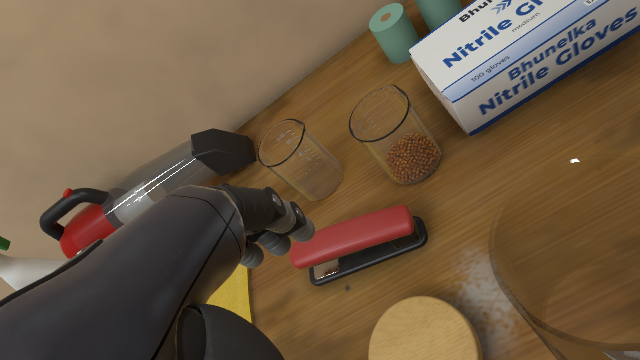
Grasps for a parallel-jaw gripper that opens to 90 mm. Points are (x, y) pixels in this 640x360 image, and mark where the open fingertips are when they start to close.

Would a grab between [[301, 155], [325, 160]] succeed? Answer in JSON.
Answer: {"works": true}

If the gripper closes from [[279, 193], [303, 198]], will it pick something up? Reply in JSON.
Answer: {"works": false, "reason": "misses"}

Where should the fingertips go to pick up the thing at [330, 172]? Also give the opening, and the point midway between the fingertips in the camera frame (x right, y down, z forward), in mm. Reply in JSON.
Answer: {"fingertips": [[281, 189], [327, 139]], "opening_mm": 83, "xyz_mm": [-19, -19, 508]}

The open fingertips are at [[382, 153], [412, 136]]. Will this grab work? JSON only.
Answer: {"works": false, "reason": "too_narrow"}

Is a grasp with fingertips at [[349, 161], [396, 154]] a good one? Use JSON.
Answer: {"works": false, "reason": "finger_hits_object"}

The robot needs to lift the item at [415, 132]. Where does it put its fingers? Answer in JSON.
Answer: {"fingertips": [[366, 166], [432, 125]]}

